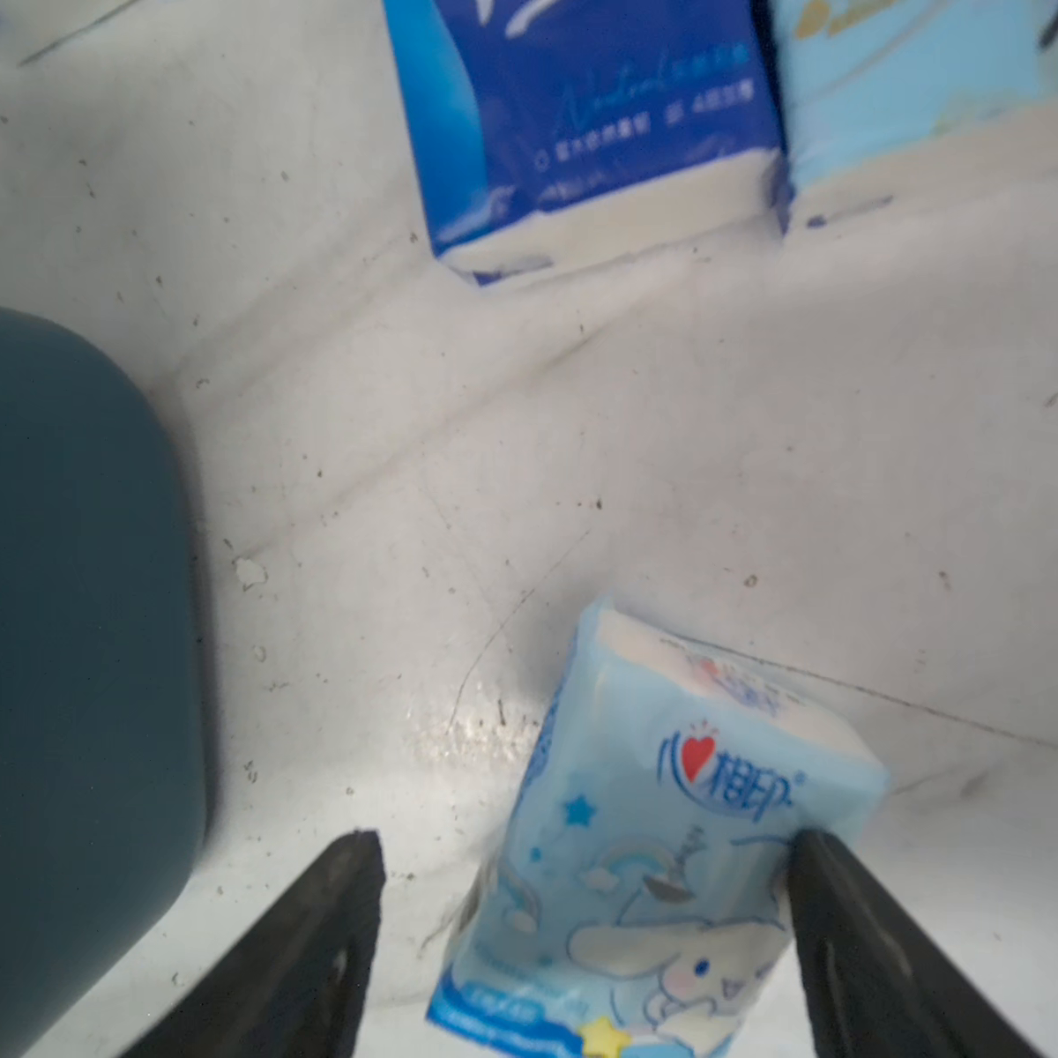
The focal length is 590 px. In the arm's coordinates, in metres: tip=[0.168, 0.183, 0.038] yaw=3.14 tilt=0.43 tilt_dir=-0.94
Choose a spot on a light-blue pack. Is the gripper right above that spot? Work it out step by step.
Light-blue pack: pixel (622, 931)
Going straight down, the gripper lands at: (591, 868)
Error right in the image ≈ 0.006 m
Error up in the image ≈ -0.007 m
Image right, in the arm's axes = (cos(yaw), sin(yaw)) = (cos(3.14), sin(3.14)) = (-1.000, 0.002)
Image up, in the arm's axes = (-sin(yaw), cos(yaw)) = (-0.002, -1.000)
Move = error right × image right + error up × image up = 0.006 × (-1.000, 0.002) + (-0.007) × (-0.002, -1.000) = (-0.006, 0.007) m
Goal = tip + move = (0.168, 0.183) + (-0.006, 0.007) = (0.162, 0.190) m
Length of the move = √((-0.006)² + 0.007²) = 0.009 m
Lined up (within 0.02 m)? 0.009 < 0.02, so yes
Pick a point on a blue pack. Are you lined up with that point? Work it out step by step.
Blue pack: pixel (564, 100)
Going straight down, the gripper lands at: (591, 868)
Error right in the image ≈ -0.003 m
Error up in the image ≈ 0.105 m
Image right, in the arm's axes = (cos(yaw), sin(yaw)) = (cos(3.14), sin(3.14)) = (-1.000, 0.002)
Image up, in the arm's axes = (-sin(yaw), cos(yaw)) = (-0.002, -1.000)
Move = error right × image right + error up × image up = -0.003 × (-1.000, 0.002) + 0.105 × (-0.002, -1.000) = (0.003, -0.105) m
Goal = tip + move = (0.168, 0.183) + (0.003, -0.105) = (0.171, 0.078) m
Length of the move = √(0.003² + (-0.105)²) = 0.105 m
Lined up (within 0.02 m)? 0.105 ≥ 0.02, so no
